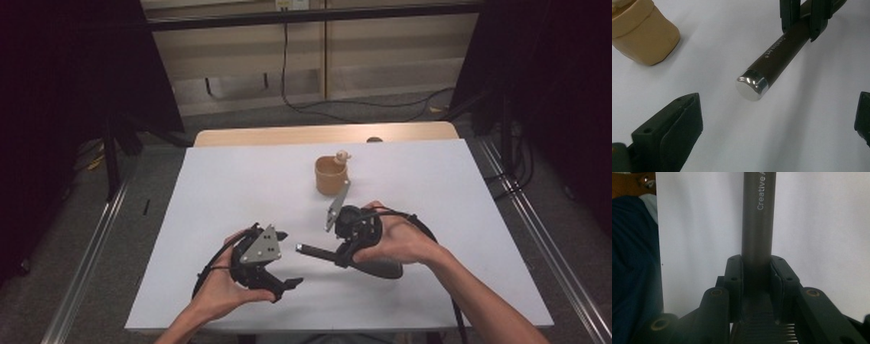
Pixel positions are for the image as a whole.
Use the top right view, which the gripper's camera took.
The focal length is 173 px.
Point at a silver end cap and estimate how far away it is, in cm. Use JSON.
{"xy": [751, 86], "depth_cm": 10.2}
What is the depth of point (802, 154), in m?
0.16
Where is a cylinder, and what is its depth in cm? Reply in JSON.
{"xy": [780, 49], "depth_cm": 12.1}
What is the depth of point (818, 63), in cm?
21.0
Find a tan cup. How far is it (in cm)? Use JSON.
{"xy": [637, 32], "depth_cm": 21.4}
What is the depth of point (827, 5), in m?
0.14
